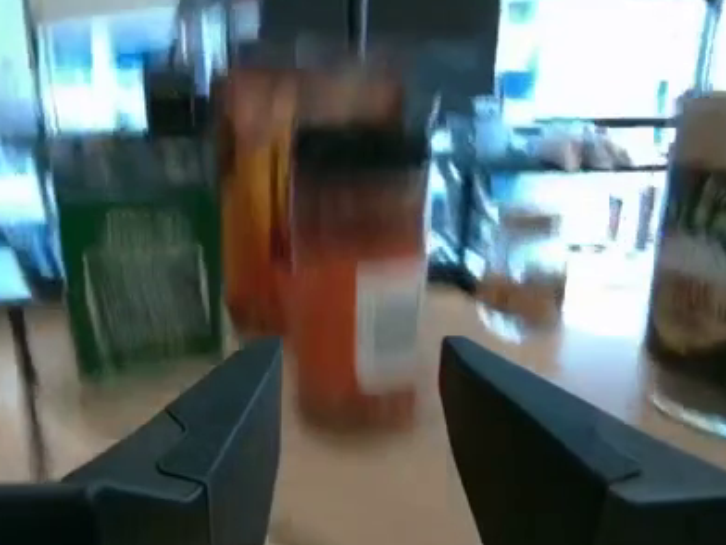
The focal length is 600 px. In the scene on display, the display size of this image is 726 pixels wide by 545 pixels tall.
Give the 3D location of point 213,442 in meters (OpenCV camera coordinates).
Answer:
(-0.017, 0.019, 0.066)

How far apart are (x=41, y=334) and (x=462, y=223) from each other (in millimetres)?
2244

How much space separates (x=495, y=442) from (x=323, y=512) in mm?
332

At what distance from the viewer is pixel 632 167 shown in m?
2.441

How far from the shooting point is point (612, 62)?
3833 mm

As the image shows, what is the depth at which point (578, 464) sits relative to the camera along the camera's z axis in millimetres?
65

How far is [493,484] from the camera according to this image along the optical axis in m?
0.086

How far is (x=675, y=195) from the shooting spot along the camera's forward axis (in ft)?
0.744

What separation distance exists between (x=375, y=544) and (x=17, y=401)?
1.123 feet

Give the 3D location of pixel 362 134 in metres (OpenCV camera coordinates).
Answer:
(-0.001, -0.063, 0.277)

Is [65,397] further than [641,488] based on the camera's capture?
Yes

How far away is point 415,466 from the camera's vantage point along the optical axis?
0.438 m

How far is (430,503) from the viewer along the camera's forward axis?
0.400 metres

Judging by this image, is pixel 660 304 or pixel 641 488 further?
pixel 660 304

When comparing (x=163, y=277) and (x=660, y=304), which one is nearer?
(x=660, y=304)

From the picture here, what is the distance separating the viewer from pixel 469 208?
2709 millimetres

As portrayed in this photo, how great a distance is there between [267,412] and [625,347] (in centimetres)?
63.2
